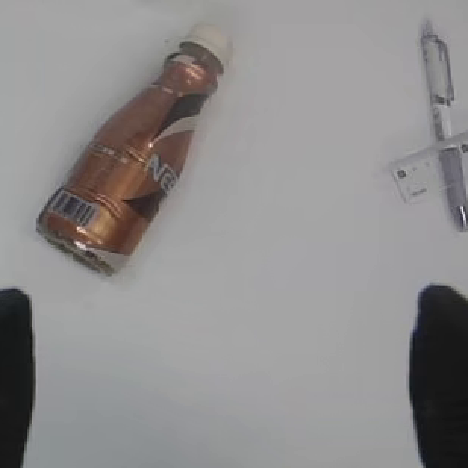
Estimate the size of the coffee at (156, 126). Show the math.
True size ≈ 16.2 cm
Edge pixels: (71, 255), (218, 35)
Size in the image = √((218 - 71)² + (255 - 35)²) = 265 px
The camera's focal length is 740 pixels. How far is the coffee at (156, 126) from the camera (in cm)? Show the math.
Depth = focal length × true size / size in the image = 740 × 16.2 / 265 = 45.2 cm
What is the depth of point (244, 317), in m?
0.464
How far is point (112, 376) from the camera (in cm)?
44.5
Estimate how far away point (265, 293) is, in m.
0.469
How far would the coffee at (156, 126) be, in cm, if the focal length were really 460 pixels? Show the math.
Depth = focal length × true size / size in the image = 460 × 16.2 / 265 = 28.1 cm
